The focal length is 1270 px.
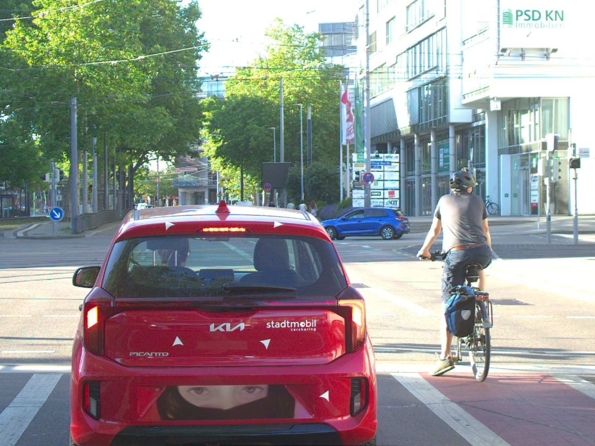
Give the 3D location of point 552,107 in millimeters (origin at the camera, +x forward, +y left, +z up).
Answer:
(68526, -13700, 6176)

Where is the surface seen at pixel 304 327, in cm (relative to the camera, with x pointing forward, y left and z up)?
(637, -3, -52)

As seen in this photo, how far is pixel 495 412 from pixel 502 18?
2377 inches

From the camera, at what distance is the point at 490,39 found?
7253 centimetres

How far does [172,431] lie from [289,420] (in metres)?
0.58

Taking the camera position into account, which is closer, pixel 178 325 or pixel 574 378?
pixel 178 325

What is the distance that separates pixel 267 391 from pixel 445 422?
9.49ft

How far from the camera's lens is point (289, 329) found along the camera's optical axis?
6366 millimetres

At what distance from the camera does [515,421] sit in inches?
354

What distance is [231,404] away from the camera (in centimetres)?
639

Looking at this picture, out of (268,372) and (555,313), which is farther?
(555,313)

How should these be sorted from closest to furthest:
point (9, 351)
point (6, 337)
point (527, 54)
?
point (9, 351) → point (6, 337) → point (527, 54)

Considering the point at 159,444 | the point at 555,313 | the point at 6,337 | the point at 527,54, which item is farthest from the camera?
the point at 527,54

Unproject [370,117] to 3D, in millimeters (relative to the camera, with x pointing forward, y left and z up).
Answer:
(75617, -4313, 6243)

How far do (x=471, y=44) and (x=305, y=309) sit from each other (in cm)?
7182

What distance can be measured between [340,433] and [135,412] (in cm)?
102

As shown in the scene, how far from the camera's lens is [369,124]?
75.6m

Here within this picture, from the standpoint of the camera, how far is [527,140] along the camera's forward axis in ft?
240

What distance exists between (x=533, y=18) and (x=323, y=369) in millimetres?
63290

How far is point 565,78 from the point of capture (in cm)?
6809

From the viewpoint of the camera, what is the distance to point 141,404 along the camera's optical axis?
20.7ft

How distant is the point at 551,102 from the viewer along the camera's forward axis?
6853 centimetres

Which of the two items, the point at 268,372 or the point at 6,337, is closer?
the point at 268,372
